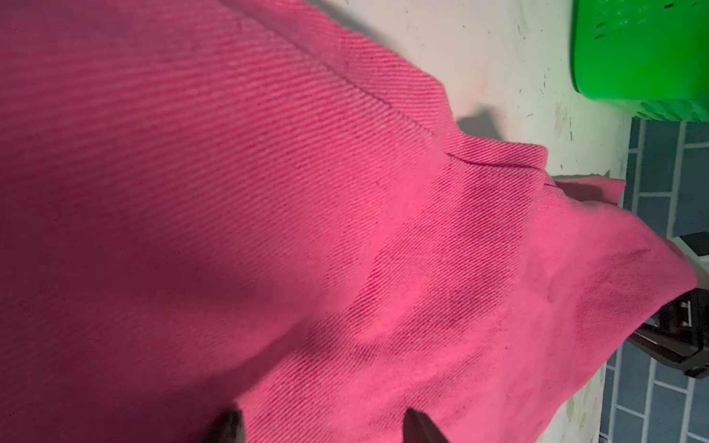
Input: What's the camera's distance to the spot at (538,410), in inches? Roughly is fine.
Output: Estimated at 11 in.
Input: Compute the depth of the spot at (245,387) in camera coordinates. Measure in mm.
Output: 86 mm.
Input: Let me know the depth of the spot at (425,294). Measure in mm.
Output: I'd say 139 mm.
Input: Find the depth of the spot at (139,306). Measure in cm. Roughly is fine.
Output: Depth: 7 cm.
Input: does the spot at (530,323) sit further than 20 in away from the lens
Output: no
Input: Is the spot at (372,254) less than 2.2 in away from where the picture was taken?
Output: no
